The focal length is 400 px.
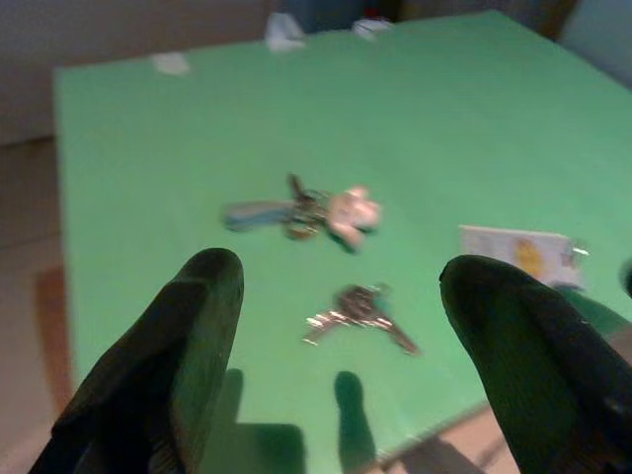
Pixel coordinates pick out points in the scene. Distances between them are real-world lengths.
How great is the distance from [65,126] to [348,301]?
12.60 inches

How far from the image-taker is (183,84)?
43.6cm

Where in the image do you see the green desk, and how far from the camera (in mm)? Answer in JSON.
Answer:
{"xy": [444, 119], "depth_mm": 424}

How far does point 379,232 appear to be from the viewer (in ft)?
1.06

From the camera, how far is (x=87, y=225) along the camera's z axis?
1.006 feet

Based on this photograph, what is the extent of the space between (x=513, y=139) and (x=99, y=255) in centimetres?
39.7

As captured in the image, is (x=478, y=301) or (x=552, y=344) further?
(x=478, y=301)

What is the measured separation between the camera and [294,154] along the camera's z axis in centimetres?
37.0

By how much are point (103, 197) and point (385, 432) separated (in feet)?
0.91

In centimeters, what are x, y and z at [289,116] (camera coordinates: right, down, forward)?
(-3.2, -12.3, 40.9)

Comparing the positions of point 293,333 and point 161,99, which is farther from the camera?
point 161,99

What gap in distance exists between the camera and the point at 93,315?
0.26 metres

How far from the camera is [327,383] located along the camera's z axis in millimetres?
249

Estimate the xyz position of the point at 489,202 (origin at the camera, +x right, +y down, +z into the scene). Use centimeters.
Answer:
(14.8, -3.0, 35.4)

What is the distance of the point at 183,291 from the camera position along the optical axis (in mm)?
77

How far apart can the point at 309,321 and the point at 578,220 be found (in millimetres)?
256

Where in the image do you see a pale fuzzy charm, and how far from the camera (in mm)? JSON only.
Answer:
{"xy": [353, 210], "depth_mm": 310}

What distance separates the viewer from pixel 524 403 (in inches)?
2.79

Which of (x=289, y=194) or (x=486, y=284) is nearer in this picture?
(x=486, y=284)
